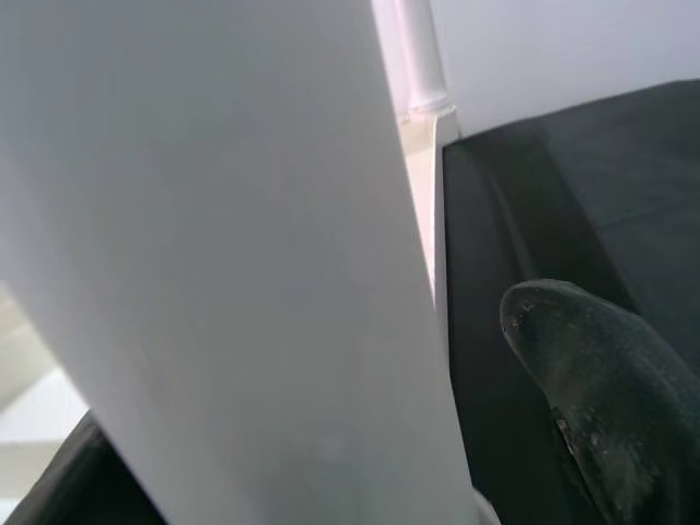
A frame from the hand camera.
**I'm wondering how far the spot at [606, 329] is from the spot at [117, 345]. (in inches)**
2.7 in

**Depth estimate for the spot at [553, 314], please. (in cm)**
7.8 cm

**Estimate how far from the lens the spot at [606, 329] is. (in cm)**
6.9 cm

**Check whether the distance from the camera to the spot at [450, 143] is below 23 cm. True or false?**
false

